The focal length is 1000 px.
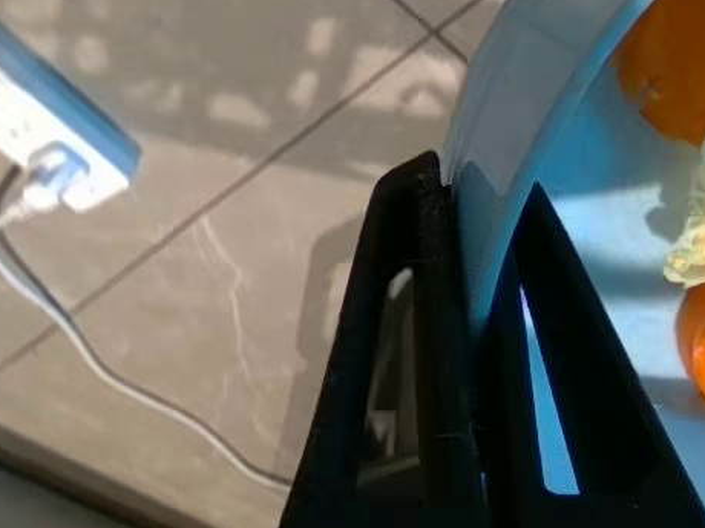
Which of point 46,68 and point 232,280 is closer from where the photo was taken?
point 46,68

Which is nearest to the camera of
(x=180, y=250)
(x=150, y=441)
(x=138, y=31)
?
(x=138, y=31)

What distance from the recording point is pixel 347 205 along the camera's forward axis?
0.700 metres

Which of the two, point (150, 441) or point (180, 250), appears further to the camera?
point (150, 441)

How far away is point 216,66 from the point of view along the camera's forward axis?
0.619 m

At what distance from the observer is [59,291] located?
795 millimetres

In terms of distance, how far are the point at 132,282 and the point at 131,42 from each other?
228 mm

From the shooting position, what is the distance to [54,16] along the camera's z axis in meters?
0.599

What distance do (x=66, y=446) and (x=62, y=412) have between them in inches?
2.46

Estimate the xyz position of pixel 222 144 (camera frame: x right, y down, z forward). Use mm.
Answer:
(-87, -80, 668)

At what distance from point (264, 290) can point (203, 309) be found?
0.192ft

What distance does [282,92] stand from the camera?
24.88 inches

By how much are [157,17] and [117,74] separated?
0.175 ft

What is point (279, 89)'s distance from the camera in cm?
63.0

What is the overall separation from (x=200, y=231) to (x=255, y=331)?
11.8cm

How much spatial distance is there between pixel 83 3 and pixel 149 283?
9.98 inches

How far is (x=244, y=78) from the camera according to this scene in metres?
0.625

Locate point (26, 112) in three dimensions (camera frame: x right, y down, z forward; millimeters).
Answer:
(-202, -94, 617)

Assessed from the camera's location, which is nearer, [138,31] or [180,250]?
[138,31]

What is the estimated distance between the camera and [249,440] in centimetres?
93.6

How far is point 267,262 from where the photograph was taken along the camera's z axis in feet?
2.468

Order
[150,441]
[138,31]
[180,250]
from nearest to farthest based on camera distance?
[138,31] < [180,250] < [150,441]

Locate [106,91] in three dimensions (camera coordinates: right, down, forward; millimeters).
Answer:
(-158, -111, 638)
